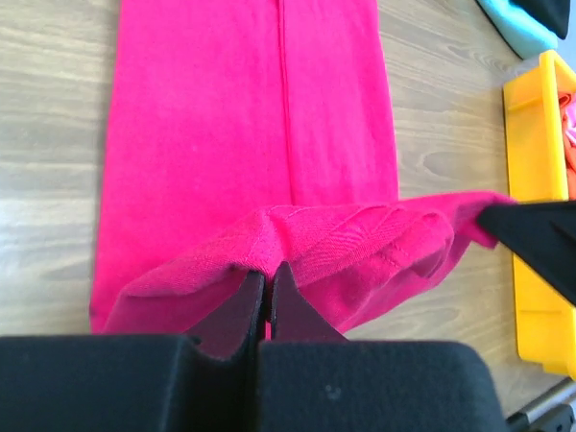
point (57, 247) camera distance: 17.7 centimeters
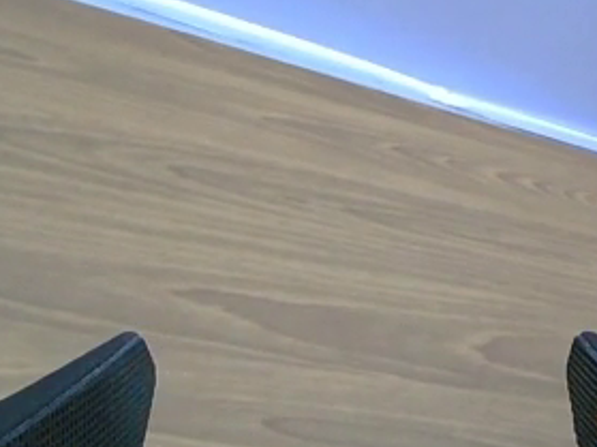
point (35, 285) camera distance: 43.4 centimeters
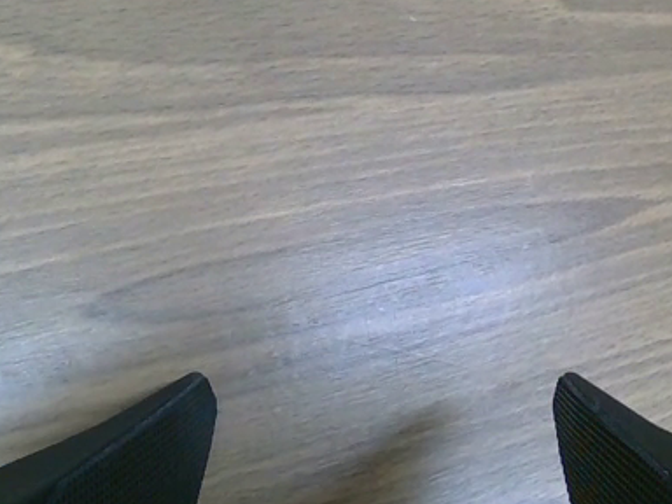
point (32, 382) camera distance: 14.8 centimeters
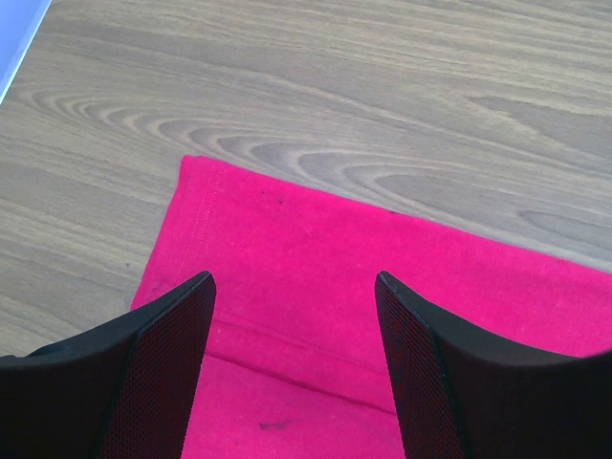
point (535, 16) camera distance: 27.0 centimeters
